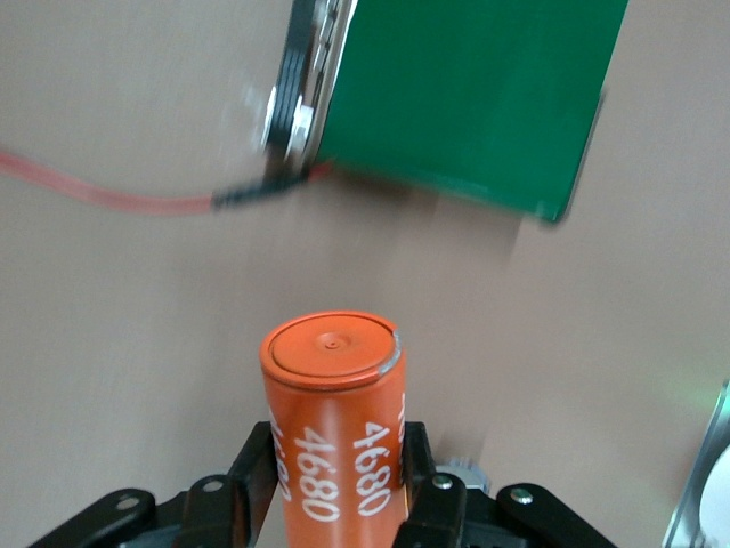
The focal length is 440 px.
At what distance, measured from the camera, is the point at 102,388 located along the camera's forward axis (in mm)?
271

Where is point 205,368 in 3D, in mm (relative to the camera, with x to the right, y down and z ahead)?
(-106, 58, 287)

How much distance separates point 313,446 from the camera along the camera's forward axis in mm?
126

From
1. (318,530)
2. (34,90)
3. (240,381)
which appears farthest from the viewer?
(240,381)

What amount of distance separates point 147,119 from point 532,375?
1.094ft

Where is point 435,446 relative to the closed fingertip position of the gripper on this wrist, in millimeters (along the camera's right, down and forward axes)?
(63, 72, 188)

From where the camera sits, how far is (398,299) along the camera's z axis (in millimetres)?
318

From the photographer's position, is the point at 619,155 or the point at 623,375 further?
the point at 623,375

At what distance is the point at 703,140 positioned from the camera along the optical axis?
1.220ft

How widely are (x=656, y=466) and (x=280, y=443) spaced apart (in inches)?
17.83

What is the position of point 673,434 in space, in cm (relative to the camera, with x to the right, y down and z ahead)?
(30.1, 15.3, 43.2)

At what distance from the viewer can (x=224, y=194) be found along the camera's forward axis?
10.62 inches

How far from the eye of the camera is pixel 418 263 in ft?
1.040

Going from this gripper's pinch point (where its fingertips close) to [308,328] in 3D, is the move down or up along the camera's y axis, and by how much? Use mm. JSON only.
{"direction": "up", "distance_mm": 46}

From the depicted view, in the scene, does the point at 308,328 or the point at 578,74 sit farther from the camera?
the point at 578,74

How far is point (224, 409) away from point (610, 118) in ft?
1.177

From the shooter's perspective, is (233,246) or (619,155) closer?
(233,246)

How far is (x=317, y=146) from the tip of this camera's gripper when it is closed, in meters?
0.139

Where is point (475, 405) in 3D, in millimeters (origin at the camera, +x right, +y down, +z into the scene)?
(86, 102, 355)

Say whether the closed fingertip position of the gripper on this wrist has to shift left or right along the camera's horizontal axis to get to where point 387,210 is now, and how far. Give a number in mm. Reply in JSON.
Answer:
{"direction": "right", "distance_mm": 23}

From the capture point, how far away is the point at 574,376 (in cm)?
38.0

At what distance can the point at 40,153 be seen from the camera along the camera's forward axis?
239mm

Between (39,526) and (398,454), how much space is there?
27.4 centimetres

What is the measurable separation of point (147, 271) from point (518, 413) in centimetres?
30.3

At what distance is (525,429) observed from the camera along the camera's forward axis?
375 mm

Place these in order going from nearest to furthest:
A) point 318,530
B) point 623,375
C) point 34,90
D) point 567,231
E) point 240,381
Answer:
1. point 318,530
2. point 34,90
3. point 240,381
4. point 567,231
5. point 623,375

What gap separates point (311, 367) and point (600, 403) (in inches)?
14.31
